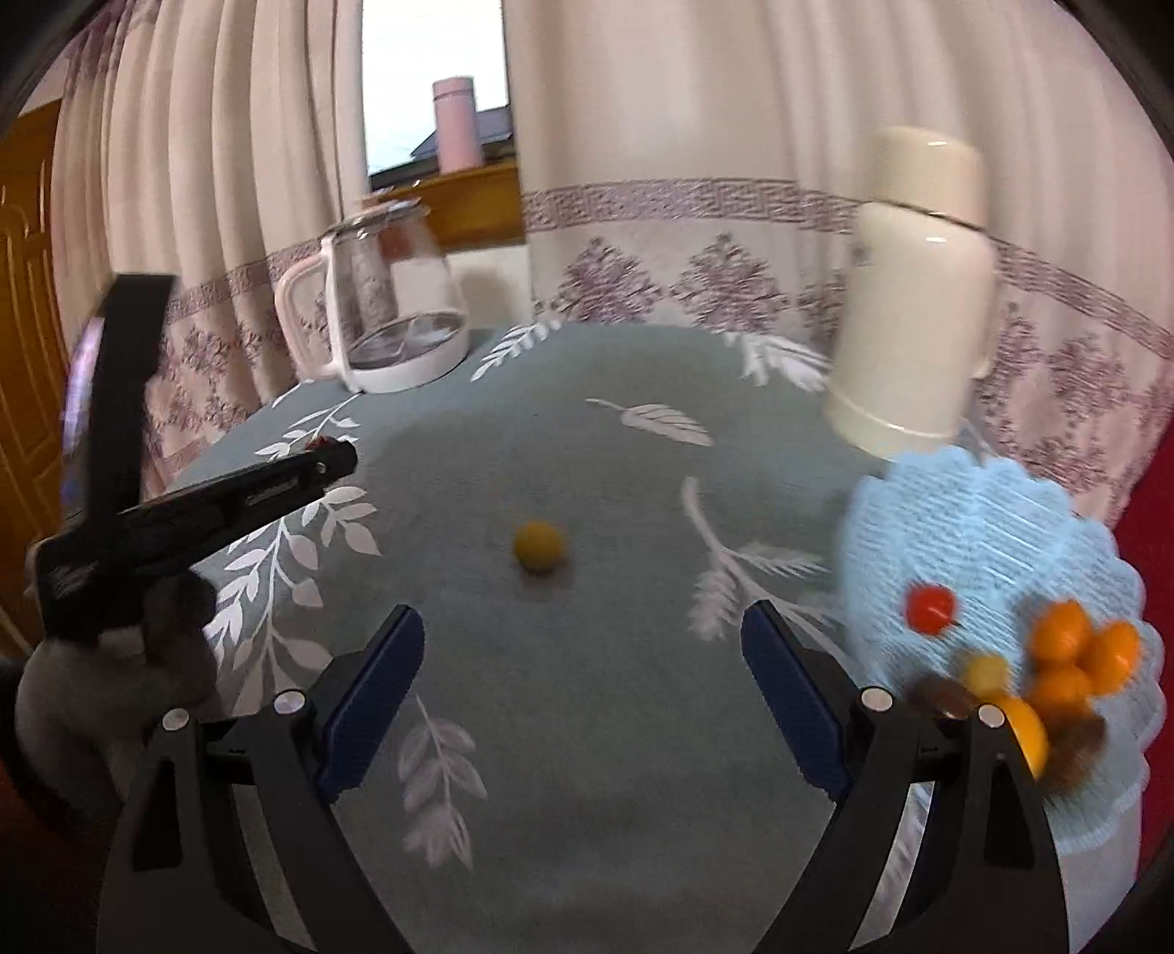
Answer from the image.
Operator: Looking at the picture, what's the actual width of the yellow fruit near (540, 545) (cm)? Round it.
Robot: Best guess: 3 cm.
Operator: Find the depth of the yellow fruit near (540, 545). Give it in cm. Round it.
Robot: The depth is 22 cm.
